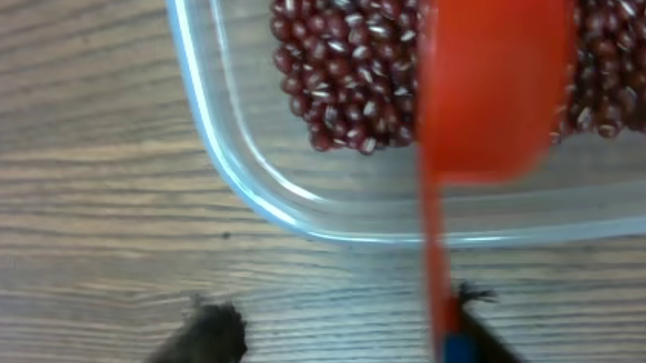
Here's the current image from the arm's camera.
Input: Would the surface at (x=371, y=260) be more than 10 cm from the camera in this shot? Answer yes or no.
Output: Yes
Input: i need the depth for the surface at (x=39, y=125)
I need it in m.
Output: About 0.229 m
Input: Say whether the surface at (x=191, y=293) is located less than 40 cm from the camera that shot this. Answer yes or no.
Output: Yes
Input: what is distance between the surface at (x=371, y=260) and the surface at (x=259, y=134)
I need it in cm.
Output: About 7.1 cm
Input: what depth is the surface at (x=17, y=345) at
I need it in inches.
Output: About 10.9 in
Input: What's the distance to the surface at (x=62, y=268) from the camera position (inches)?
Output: About 10.0 in
